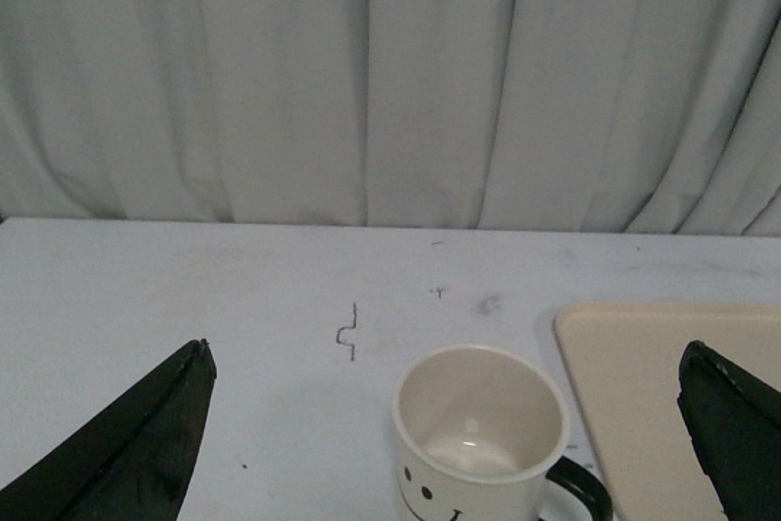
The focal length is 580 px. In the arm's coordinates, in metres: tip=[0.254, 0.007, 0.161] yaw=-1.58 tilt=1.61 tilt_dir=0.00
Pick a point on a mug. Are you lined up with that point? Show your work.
Mug: pixel (480, 416)
Where the gripper would land, going straight down: below the image
Offset right in the image ≈ 0.063 m
Offset up in the image ≈ 0.196 m
Image right, in the arm's axes = (cos(yaw), sin(yaw)) = (cos(-1.58), sin(-1.58)) = (-0.009, -1.000)
Image up, in the arm's axes = (-sin(yaw), cos(yaw)) = (1.000, -0.009)
Move = offset right · image right + offset up · image up = 0.063 · (-0.009, -1.000) + 0.196 · (1.000, -0.009) = (0.195, -0.065) m
Target = tip + move = (0.254, 0.007) + (0.195, -0.065) = (0.449, -0.058) m
Length of the move = √(0.195² + (-0.065)²) = 0.206 m
Lined up (within 0.02 m)? 0.206 ≥ 0.02, so no
